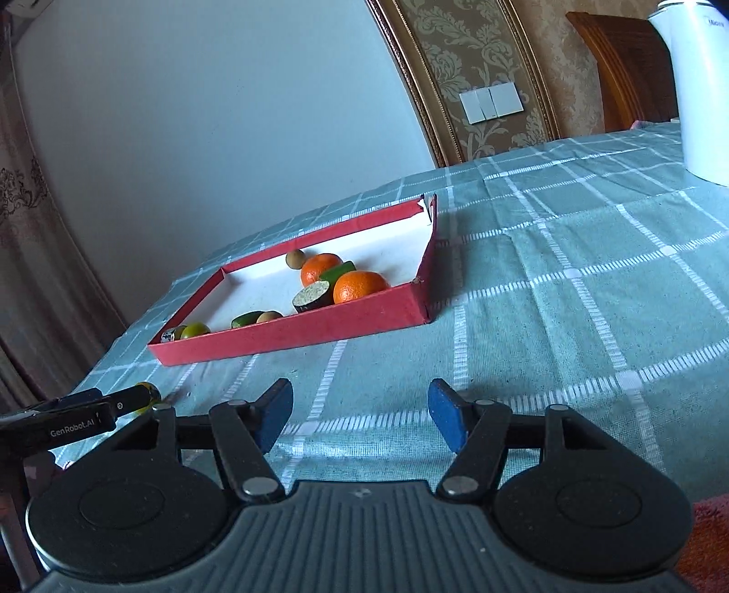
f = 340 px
Estimate the distance from the camera to pixel (x=385, y=163). (in centimeters) Round it.
89 cm.
the depth at pixel (x=355, y=328)? (in centimeters) Round it.
25 cm.
Say the depth of pixel (x=621, y=362). (in centimeters) Round it.
14 cm.
Which is closer to the camera if you compare pixel (x=445, y=180) and pixel (x=382, y=405)?
Pixel (x=382, y=405).
